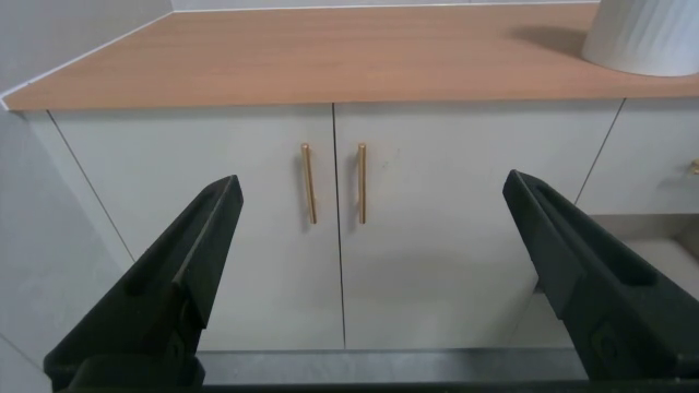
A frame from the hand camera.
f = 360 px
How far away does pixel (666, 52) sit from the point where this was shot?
43.3 centimetres
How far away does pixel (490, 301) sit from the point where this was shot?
74.0 centimetres
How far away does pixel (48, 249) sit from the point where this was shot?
51.2 centimetres
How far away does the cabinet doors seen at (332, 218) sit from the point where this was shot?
58.1 centimetres
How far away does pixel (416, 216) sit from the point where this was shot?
58.0 centimetres
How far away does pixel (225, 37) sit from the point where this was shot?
66.3 centimetres
